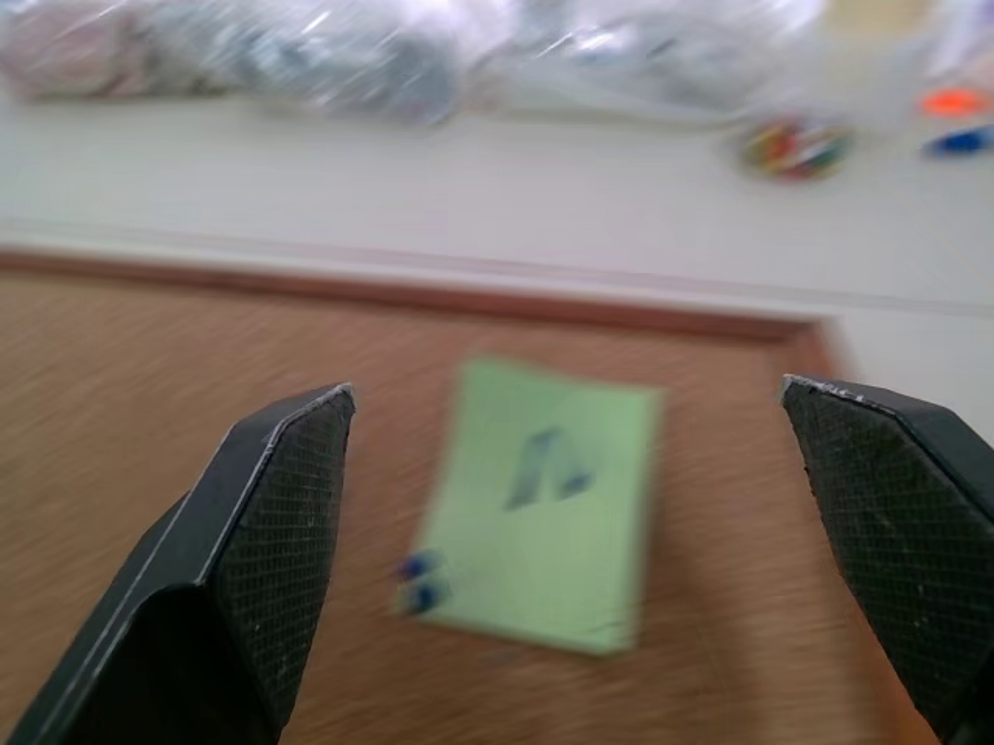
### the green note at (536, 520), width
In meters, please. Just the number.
0.055

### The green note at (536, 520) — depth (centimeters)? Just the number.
15.6

